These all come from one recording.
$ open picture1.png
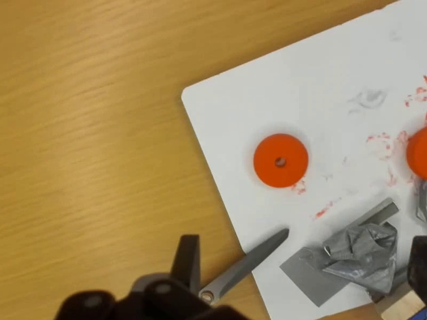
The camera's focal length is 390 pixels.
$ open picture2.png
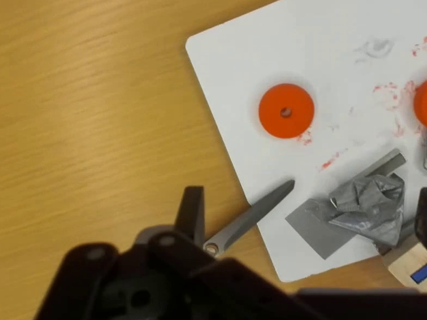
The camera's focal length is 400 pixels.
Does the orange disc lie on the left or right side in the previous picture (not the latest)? right
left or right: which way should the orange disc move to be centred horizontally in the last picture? left
